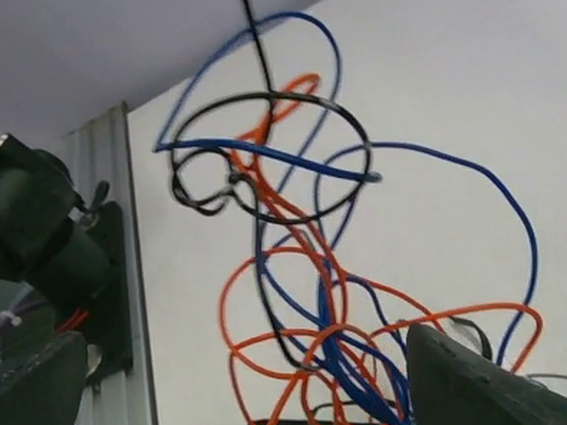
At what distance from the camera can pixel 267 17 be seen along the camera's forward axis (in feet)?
2.211

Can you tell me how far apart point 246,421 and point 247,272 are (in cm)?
12.2

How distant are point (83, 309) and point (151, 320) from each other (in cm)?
6.7

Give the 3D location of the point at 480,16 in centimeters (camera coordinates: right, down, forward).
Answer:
(17.4, -17.3, 52.5)

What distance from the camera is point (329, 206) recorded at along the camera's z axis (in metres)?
0.441

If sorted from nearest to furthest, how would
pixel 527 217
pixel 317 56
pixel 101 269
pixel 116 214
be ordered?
pixel 527 217 → pixel 101 269 → pixel 116 214 → pixel 317 56

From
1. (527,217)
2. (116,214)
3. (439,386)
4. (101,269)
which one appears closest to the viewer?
(439,386)

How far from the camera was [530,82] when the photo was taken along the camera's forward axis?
44.2 centimetres

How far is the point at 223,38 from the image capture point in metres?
0.685

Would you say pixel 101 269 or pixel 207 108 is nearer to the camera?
pixel 101 269

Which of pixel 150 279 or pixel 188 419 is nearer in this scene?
pixel 188 419

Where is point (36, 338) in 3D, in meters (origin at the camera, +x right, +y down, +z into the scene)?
(-0.214, 0.108, 0.474)

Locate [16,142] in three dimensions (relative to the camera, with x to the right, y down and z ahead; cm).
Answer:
(-18.9, -4.9, 40.0)

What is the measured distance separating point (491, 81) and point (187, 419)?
345 millimetres

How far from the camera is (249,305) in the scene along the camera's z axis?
40.9 cm

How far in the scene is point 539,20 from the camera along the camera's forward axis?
487 millimetres

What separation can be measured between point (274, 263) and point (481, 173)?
16.0 centimetres

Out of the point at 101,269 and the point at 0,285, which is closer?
the point at 101,269

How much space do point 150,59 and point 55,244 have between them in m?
0.324

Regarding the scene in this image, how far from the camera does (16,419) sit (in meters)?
0.101

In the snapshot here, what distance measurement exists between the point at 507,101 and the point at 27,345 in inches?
17.16

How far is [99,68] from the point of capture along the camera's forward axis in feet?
2.196

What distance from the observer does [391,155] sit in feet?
1.481
